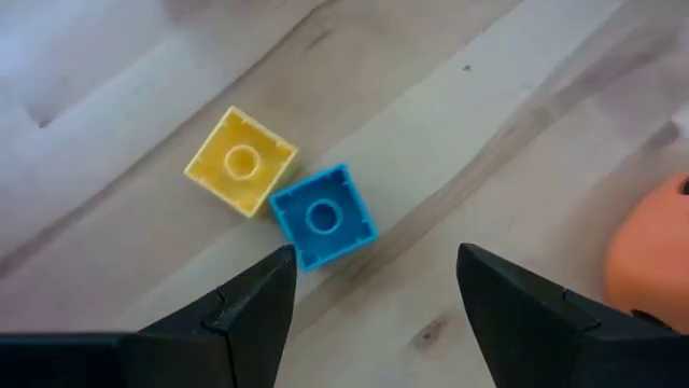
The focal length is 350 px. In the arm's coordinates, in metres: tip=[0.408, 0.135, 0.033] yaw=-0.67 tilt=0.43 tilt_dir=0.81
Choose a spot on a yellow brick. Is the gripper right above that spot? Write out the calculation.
Yellow brick: pixel (239, 161)
Spot straight below the gripper: (367, 248)
Gap right in the image ≈ -0.052 m
Gap up in the image ≈ 0.034 m
Image right, in the arm's axes = (cos(yaw), sin(yaw)) = (cos(-0.67), sin(-0.67)) = (0.784, -0.621)
Image up, in the arm's axes = (-sin(yaw), cos(yaw)) = (0.621, 0.784)
Move = gap right × image right + gap up × image up = -0.052 × (0.784, -0.621) + 0.034 × (0.621, 0.784) = (-0.020, 0.059) m
New position = tip + move = (0.408, 0.135) + (-0.020, 0.059) = (0.388, 0.194) m
Distance to move = √((-0.020)² + 0.059²) = 0.062 m
Lined up (within 0.02 m)? 0.062 ≥ 0.02, so no
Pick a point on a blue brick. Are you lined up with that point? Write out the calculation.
Blue brick: pixel (321, 217)
Spot straight below the gripper: (367, 248)
Gap right in the image ≈ -0.019 m
Gap up in the image ≈ 0.013 m
Image right, in the arm's axes = (cos(yaw), sin(yaw)) = (cos(-0.67), sin(-0.67)) = (0.784, -0.621)
Image up, in the arm's axes = (-sin(yaw), cos(yaw)) = (0.621, 0.784)
Move = gap right × image right + gap up × image up = -0.019 × (0.784, -0.621) + 0.013 × (0.621, 0.784) = (-0.007, 0.022) m
New position = tip + move = (0.408, 0.135) + (-0.007, 0.022) = (0.401, 0.157) m
Distance to move = √((-0.007)² + 0.022²) = 0.023 m
Lined up (within 0.02 m)? 0.023 ≥ 0.02, so no
